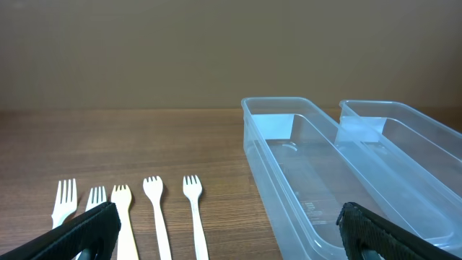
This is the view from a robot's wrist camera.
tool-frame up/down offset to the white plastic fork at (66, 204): 16 centimetres down
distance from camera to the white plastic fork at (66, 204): 32 centimetres
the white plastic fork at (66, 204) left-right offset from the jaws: 23 centimetres left
